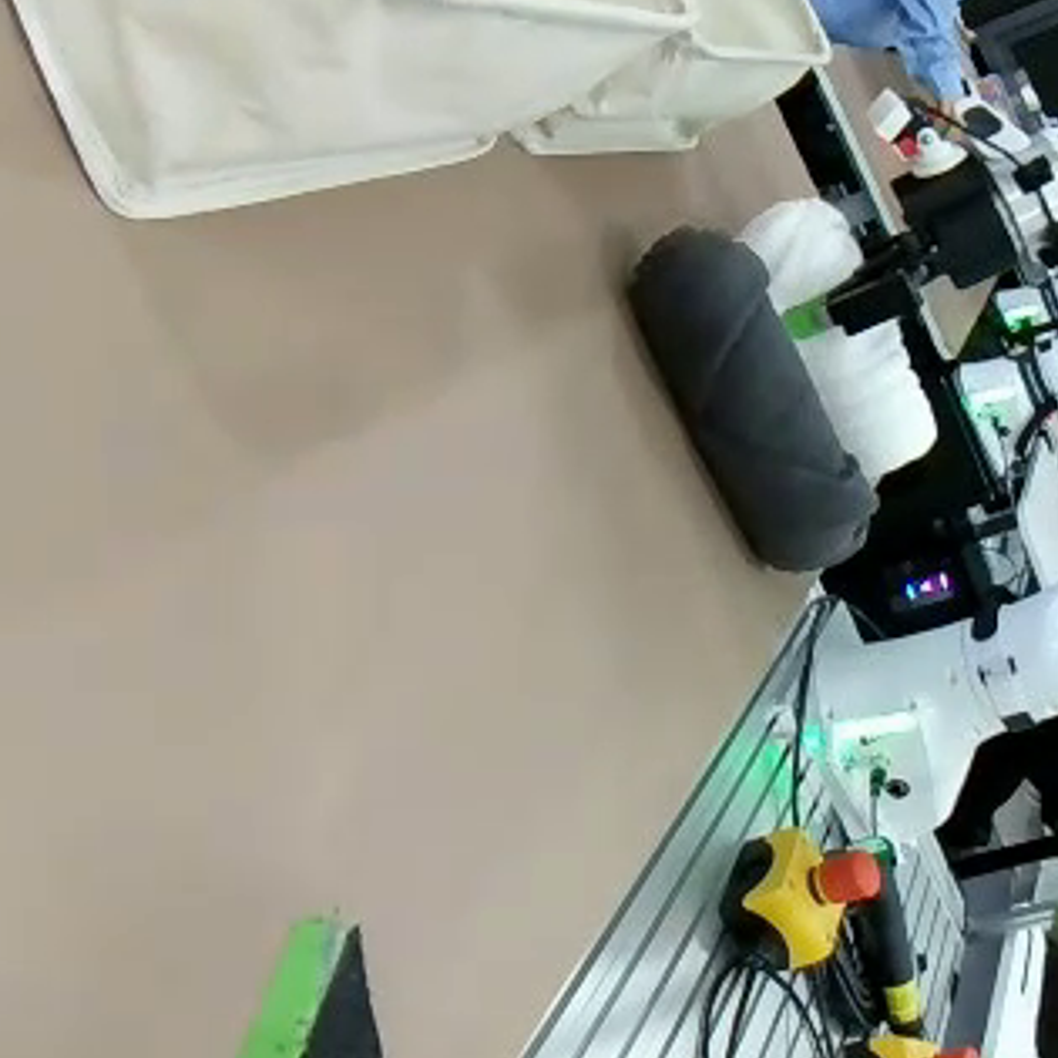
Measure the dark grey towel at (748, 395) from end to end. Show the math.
Actual size: about 21.0 cm
Endpoints: (672, 237), (830, 564)
Size in pixels = sqrt((830 - 672)^2 + (564 - 237)^2) = 363 px
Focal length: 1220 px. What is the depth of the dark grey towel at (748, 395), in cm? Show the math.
Distance from the camera = focal length * actual size / size in pixels = 1220 * 21.0 / 363 = 70.6 cm
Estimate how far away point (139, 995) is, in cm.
29.4
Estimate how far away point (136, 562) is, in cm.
33.9
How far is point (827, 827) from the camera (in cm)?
104.6
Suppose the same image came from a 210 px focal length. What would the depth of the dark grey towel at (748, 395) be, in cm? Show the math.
Distance from the camera = focal length * actual size / size in pixels = 210 * 21.0 / 363 = 12.1 cm
